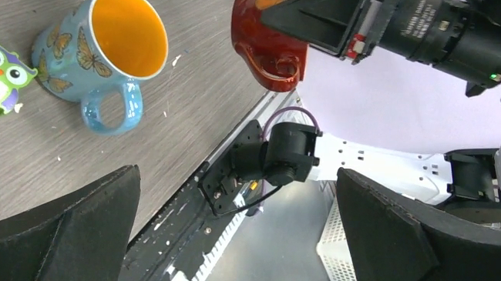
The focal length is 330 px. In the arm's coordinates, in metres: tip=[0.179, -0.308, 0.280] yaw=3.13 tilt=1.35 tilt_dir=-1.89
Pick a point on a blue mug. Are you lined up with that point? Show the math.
Blue mug: pixel (100, 51)
Spot straight below the gripper: (4, 204)
Gap right in the picture ≈ 0.004 m
Gap up in the picture ≈ 0.117 m
Picture right, in the arm's axes = (cos(yaw), sin(yaw)) = (cos(3.13), sin(3.13)) = (-1.000, 0.012)
Picture up, in the arm's axes = (-sin(yaw), cos(yaw)) = (-0.012, -1.000)
Move = gap right · picture right + gap up · picture up = 0.004 · (-1.000, 0.012) + 0.117 · (-0.012, -1.000) = (-0.005, -0.117) m
New position = tip + move = (0.179, -0.308) + (-0.005, -0.117) = (0.174, -0.425) m
Length of the move = √((-0.005)² + (-0.117)²) = 0.117 m
Lined up (within 0.02 m)? 0.117 ≥ 0.02, so no
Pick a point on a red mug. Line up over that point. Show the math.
Red mug: pixel (273, 53)
Spot straight below the gripper: (4, 204)
Gap right in the picture ≈ 0.126 m
Gap up in the picture ≈ 0.141 m
Picture right, in the arm's axes = (cos(yaw), sin(yaw)) = (cos(3.13), sin(3.13)) = (-1.000, 0.012)
Picture up, in the arm's axes = (-sin(yaw), cos(yaw)) = (-0.012, -1.000)
Move = gap right · picture right + gap up · picture up = 0.126 · (-1.000, 0.012) + 0.141 · (-0.012, -1.000) = (-0.128, -0.139) m
New position = tip + move = (0.179, -0.308) + (-0.128, -0.139) = (0.051, -0.447) m
Length of the move = √((-0.128)² + (-0.139)²) = 0.189 m
Already lined up (within 0.02 m)? 0.189 ≥ 0.02, so no
